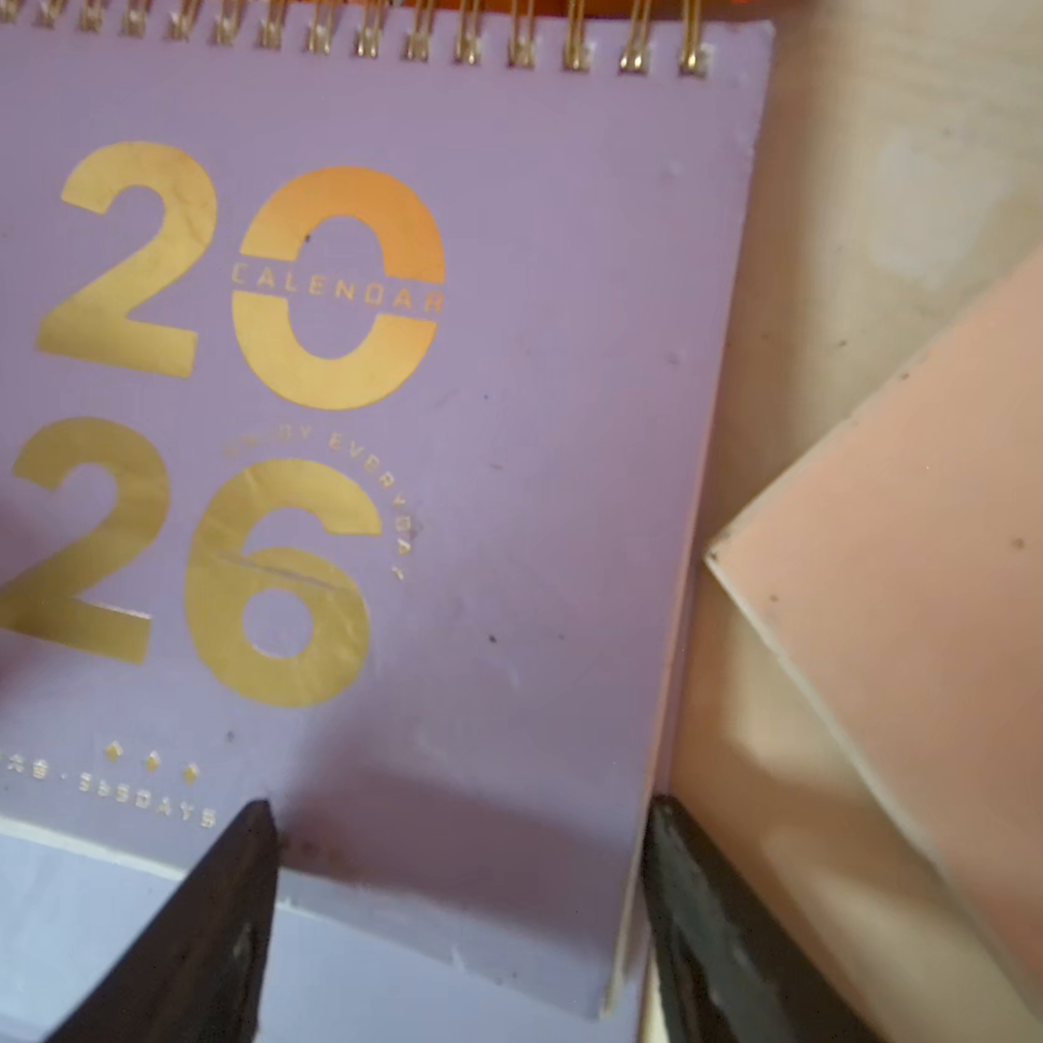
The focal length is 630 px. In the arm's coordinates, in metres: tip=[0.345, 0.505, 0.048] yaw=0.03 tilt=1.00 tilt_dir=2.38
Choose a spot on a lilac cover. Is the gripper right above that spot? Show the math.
Lilac cover: at (458, 785)
Spot straight below the gripper: (456, 838)
Gap right in the picture ≈ 0.003 m
Gap up in the picture ≈ 0.008 m
Picture right, in the arm's axes = (cos(yaw), sin(yaw)) = (cos(0.03), sin(0.03)) = (1.000, 0.030)
Picture up, in the arm's axes = (-sin(yaw), cos(yaw)) = (-0.030, 1.000)
Move = gap right × picture right + gap up × picture up = 0.003 × (1.000, 0.030) + 0.008 × (-0.030, 1.000) = (0.003, 0.008) m
Target = tip + move = (0.345, 0.505) + (0.003, 0.008) = (0.348, 0.513) m
Length of the move = √(0.003² + 0.008²) = 0.009 m
Lined up (within 0.02 m)? 0.009 < 0.02, so yes
